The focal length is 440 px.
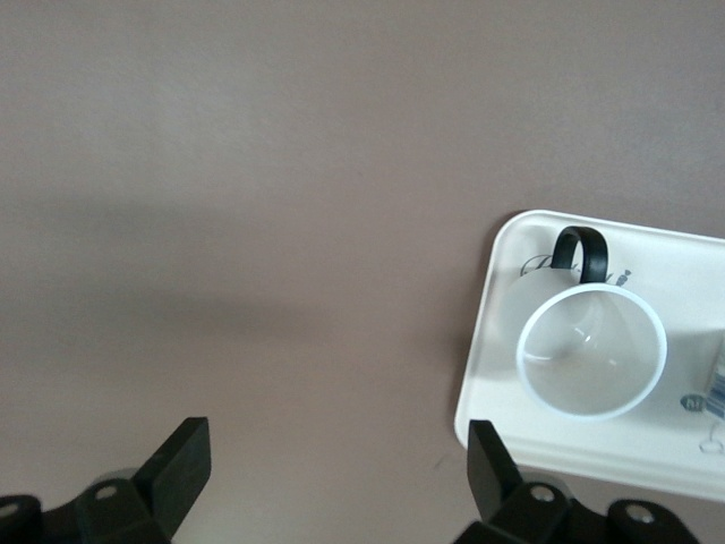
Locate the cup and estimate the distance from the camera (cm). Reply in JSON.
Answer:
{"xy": [591, 354], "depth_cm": 35.7}

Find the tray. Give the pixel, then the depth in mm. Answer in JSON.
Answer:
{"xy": [485, 340], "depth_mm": 369}

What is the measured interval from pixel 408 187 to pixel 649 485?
342mm

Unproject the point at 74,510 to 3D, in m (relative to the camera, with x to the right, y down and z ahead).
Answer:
(-0.067, 0.054, 0.100)

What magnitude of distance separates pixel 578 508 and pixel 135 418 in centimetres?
42.4

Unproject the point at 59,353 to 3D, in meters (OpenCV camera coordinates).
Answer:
(-0.290, 0.072, 0.411)

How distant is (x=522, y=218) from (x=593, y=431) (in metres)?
0.20

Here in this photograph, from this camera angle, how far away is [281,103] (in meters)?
0.35

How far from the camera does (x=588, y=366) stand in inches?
13.77

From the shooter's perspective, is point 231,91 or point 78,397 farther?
point 78,397

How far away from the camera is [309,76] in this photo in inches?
13.52

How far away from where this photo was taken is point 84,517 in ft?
0.31

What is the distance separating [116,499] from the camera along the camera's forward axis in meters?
0.10

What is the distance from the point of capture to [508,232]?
35.1 centimetres

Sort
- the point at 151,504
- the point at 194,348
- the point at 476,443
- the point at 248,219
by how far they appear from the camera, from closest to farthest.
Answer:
the point at 151,504, the point at 476,443, the point at 248,219, the point at 194,348

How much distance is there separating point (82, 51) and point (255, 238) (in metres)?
0.20

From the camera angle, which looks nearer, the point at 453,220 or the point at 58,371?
the point at 453,220

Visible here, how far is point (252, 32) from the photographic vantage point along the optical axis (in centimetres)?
34.0

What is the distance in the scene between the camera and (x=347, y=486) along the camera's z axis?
0.42 meters
